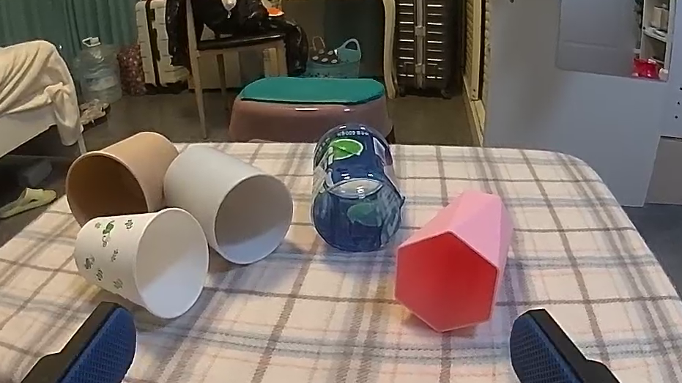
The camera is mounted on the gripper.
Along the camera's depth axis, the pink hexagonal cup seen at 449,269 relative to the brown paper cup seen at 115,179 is closer.
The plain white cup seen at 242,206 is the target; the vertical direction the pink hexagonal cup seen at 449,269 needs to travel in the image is up.
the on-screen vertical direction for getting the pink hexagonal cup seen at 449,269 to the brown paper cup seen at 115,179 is up
